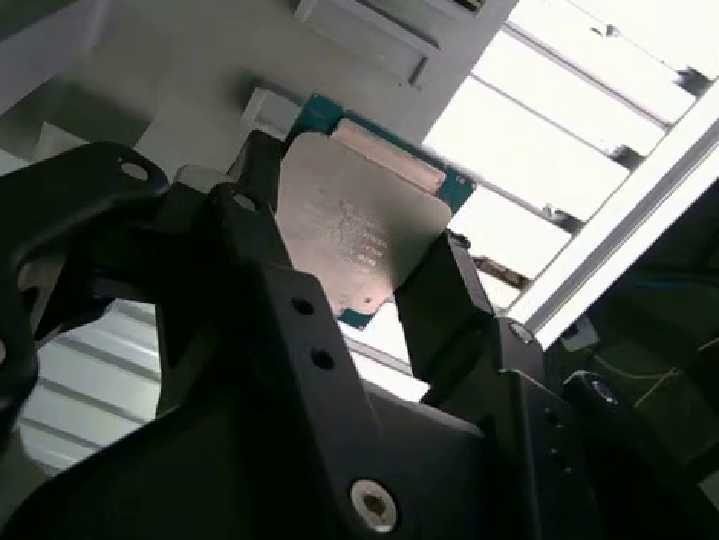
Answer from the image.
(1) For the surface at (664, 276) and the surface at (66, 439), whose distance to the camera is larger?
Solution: The surface at (664, 276).
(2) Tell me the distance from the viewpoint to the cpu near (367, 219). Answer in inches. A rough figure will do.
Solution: 6 inches.
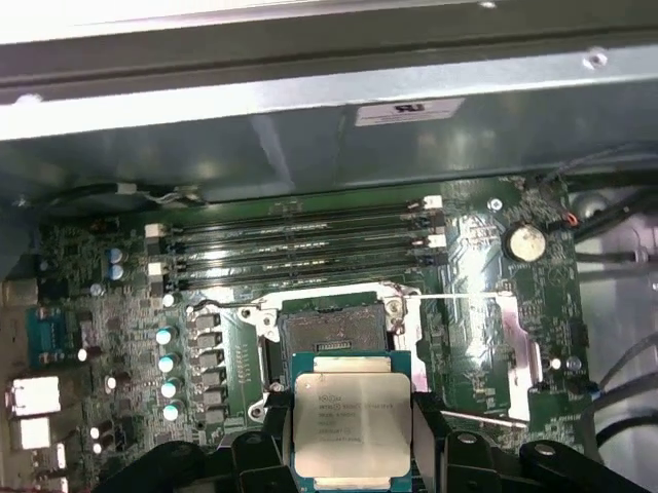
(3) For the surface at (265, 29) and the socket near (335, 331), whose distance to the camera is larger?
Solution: The socket near (335, 331).
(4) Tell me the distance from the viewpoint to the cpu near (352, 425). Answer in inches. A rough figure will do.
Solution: 6 inches.
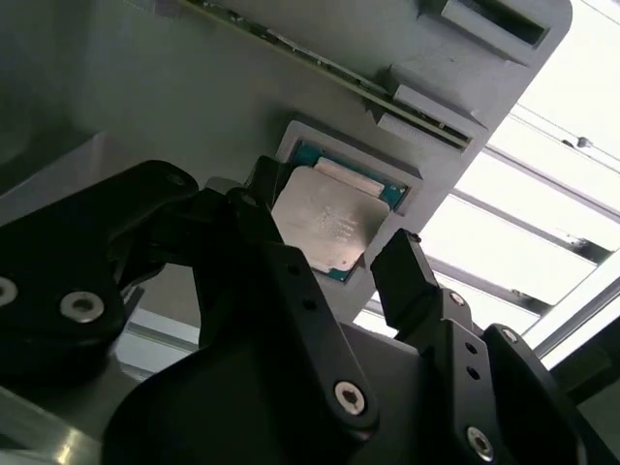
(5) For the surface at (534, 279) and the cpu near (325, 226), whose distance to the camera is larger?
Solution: The surface at (534, 279).
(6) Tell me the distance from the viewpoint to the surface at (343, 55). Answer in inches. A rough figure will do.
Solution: 5 inches.
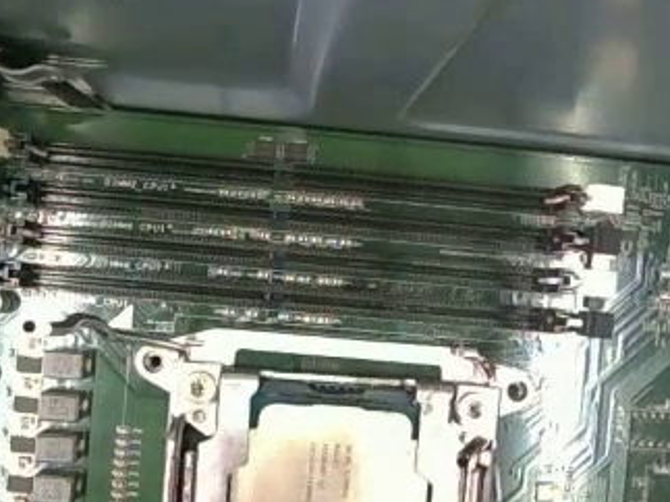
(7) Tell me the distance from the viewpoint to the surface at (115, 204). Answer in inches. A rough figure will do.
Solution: 8 inches.
